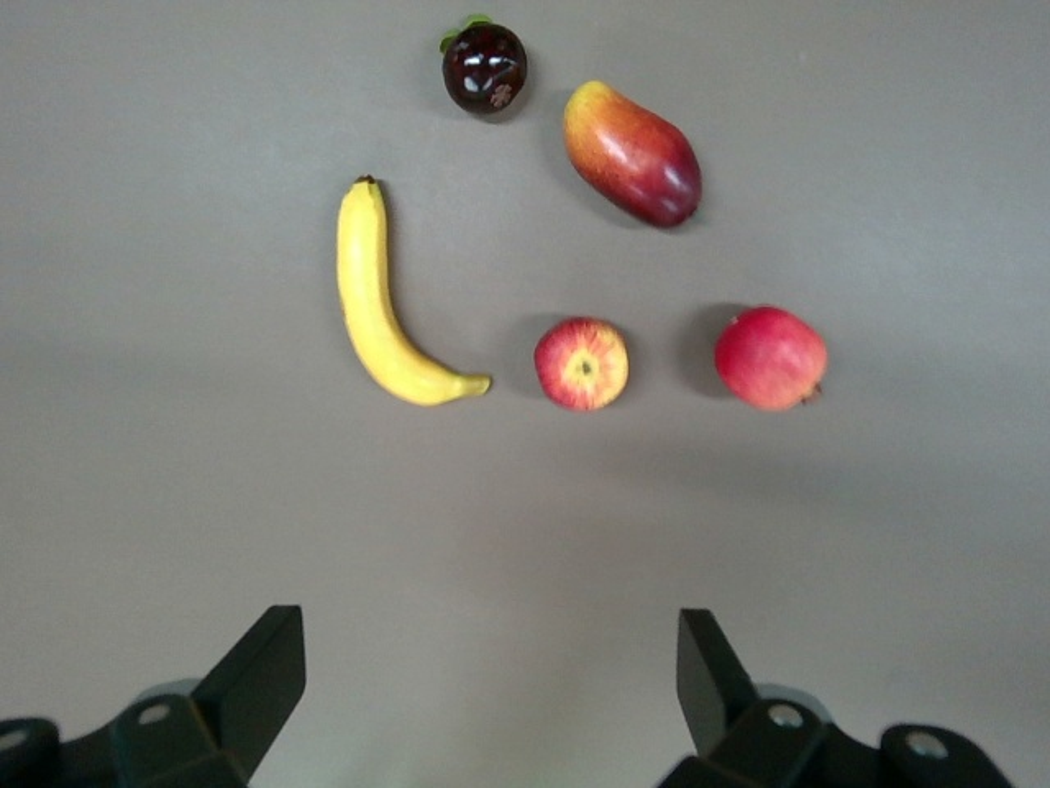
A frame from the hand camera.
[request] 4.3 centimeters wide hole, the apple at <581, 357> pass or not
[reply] no
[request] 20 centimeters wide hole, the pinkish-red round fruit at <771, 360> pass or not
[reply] yes
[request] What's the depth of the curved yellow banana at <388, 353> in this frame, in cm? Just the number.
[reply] 50.0
